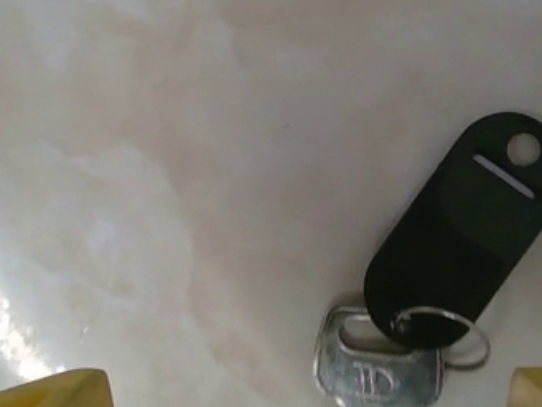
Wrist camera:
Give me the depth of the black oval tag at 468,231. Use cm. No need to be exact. ~12 cm
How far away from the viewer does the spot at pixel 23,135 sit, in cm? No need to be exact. ~13 cm
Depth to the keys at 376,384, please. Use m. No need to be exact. ~0.13 m
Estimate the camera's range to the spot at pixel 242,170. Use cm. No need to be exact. ~13 cm
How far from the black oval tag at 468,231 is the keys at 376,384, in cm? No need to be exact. ~4 cm
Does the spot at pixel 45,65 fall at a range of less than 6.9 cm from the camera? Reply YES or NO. NO
